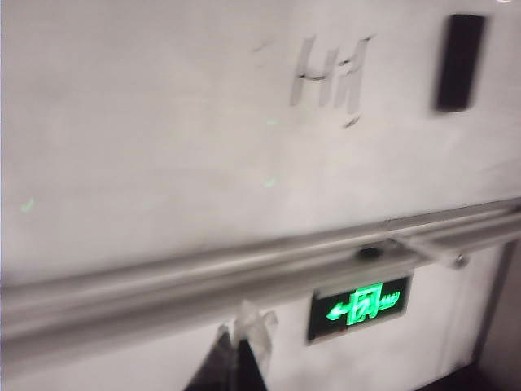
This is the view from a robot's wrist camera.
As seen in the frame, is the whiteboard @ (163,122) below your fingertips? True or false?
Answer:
False.
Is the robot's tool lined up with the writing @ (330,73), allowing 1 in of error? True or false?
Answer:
False.
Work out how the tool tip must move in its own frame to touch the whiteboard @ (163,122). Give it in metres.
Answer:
Shift 0.094 m to the left, 0.031 m down and 0.281 m forward.
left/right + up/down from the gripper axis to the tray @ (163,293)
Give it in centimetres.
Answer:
To center the tray @ (163,293) on the tool axis, the gripper moves 10.9 cm to the left and 21.6 cm down.
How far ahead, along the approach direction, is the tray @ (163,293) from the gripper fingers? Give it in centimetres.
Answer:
24.3 cm from the fingertips.
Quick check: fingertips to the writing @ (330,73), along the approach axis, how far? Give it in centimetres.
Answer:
Around 38.0 cm to go.
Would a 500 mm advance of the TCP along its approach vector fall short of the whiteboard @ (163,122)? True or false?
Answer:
False.
